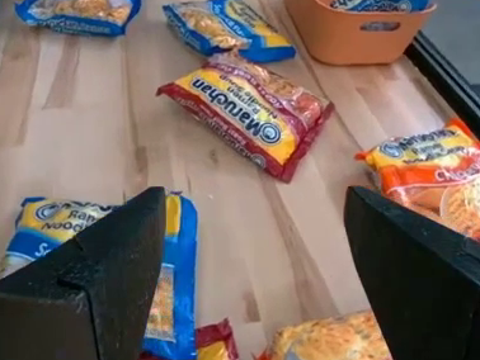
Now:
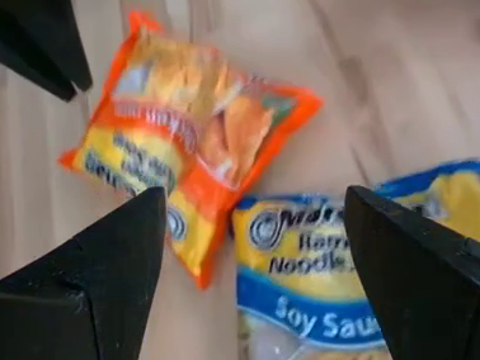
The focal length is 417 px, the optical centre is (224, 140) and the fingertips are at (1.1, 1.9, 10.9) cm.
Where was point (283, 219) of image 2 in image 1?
[63, 207]
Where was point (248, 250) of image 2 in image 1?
[31, 219]
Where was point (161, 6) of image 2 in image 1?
[30, 85]
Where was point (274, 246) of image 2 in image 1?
[51, 217]
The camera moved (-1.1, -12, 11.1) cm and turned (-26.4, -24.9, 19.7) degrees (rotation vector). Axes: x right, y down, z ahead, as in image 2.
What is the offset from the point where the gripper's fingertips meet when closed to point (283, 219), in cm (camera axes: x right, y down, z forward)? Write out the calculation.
Same point in image 1: (63, 207)
Lens distortion: small
Without the rotation = (63, 207) rotated by (26.4, 24.9, -19.7) degrees = (247, 31)
Disparity in y = 31 - 219 = -188 px
Pixels from centre = 31 - 140 = -109 px
Depth = (focal length * move down - pixels from centre * move ahead) / disparity = (417 * (-12) - (-109) * 11.1) / (-188) = (-5004 - (-1209.9)) / (-188) = -3794.1 / (-188) = 20.2 cm
Right of the camera = (x - centre x) * depth / focal length = (283 - 224) * 20.2 / 417 = 2.9 cm
Down from the camera = (y - centre y) * depth / focal length = (219 - 140) * 20.2 / 417 = 3.8 cm
Offset = (right, down, depth) - fingertips = (2.9, 3.8, 20.2) - (1.1, 1.9, 10.9) = (1.8, 1.9, 9.3) cm
Between the fingers? no
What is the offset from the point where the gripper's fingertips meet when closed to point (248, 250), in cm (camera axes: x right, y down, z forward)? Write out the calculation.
Same point in image 1: (31, 219)
Lens distortion: small
Without the rotation = (31, 219) rotated by (26.4, 24.9, -19.7) degrees = (226, 51)
Disparity in y = 51 - 250 = -199 px
Pixels from centre = 51 - 140 = -89 px
Depth = (focal length * move down - pixels from centre * move ahead) / disparity = (417 * (-12) - (-89) * 11.1) / (-199) = (-5004 - (-987.9)) / (-199) = -4016.1 / (-199) = 20.2 cm
Right of the camera = (x - centre x) * depth / focal length = (248 - 224) * 20.2 / 417 = 1.2 cm
Down from the camera = (y - centre y) * depth / focal length = (250 - 140) * 20.2 / 417 = 5.3 cm
Offset = (right, down, depth) - fingertips = (1.2, 5.3, 20.2) - (1.1, 1.9, 10.9) = (0.1, 3.4, 9.3) cm
Between the fingers? no
